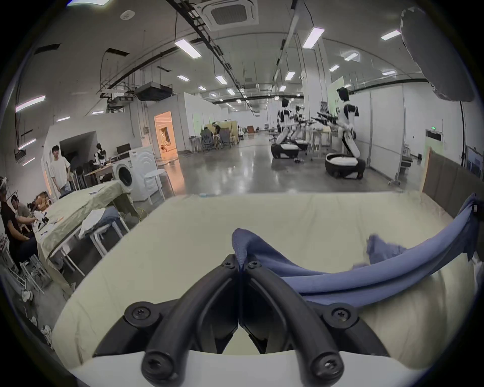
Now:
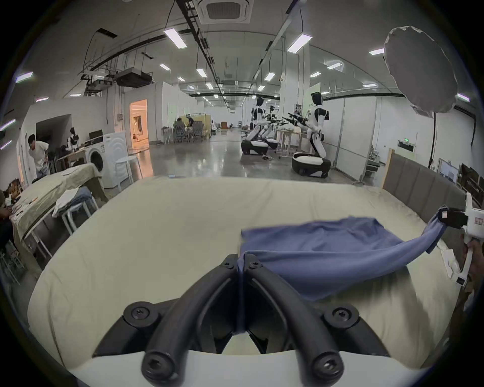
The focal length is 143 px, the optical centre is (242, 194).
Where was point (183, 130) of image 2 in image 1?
[210, 138]
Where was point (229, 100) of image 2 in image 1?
[253, 103]
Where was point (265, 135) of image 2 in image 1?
[294, 137]
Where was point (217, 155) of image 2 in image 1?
[247, 161]
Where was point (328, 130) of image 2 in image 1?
[359, 127]
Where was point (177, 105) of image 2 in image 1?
[201, 113]
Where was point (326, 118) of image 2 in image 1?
[356, 114]
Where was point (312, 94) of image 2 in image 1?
[338, 90]
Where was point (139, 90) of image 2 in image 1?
[161, 103]
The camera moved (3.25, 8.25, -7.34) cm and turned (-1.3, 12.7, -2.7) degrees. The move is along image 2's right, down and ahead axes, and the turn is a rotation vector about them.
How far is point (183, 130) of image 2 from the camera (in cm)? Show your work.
In image 1: (210, 138)
Lens distortion: too large to triangulate
Estimated depth ≈ 589.1 cm
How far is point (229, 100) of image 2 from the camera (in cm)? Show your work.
In image 1: (253, 103)
Lens distortion: too large to triangulate
Estimated depth ≈ 657.1 cm
